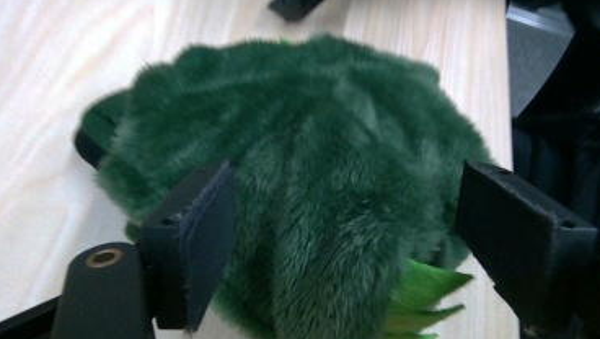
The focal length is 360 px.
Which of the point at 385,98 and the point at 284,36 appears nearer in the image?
the point at 385,98

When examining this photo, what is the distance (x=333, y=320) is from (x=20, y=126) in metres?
0.18

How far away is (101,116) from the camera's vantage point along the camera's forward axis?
16.3 cm

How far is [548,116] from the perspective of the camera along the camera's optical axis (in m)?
0.34

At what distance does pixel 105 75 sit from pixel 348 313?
178 millimetres

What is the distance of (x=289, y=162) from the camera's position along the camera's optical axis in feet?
0.42

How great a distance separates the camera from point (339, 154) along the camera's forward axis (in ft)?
0.42

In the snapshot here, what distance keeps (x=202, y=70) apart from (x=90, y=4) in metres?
0.12

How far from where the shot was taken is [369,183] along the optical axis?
0.12 metres

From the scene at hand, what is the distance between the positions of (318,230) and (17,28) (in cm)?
20.6

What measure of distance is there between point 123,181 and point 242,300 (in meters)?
0.07

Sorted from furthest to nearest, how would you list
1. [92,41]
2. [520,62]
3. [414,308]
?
1. [520,62]
2. [92,41]
3. [414,308]

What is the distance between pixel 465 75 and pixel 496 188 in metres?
0.17

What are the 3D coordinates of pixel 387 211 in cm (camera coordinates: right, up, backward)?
(2.9, -1.4, -11.8)

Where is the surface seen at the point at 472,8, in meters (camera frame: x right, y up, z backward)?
(0.128, 0.120, -0.254)

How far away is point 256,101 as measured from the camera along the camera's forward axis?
0.14 m

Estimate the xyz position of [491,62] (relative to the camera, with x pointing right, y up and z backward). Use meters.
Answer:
(0.134, 0.075, -0.239)

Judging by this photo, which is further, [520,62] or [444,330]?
[520,62]

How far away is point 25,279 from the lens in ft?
0.52

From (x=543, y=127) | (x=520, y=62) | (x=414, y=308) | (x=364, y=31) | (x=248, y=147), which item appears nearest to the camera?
(x=414, y=308)

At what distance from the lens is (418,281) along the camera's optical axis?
0.367 ft

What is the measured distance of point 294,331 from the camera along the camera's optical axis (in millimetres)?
112

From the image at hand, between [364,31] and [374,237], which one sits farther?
[364,31]
